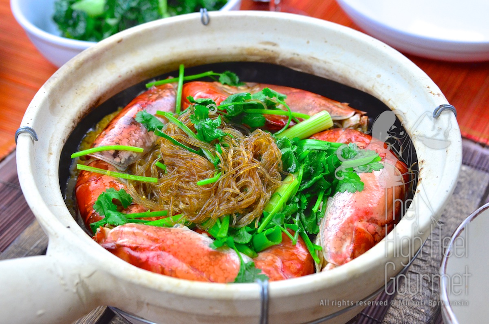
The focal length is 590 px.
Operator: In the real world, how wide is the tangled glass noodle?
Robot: 7.6 cm.
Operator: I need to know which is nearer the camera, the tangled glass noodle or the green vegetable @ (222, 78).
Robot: The tangled glass noodle.
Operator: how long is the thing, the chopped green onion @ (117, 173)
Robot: 4.3 cm.
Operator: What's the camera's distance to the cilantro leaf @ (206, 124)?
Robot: 29.6 cm.
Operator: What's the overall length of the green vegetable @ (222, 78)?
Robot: 5.7 cm.
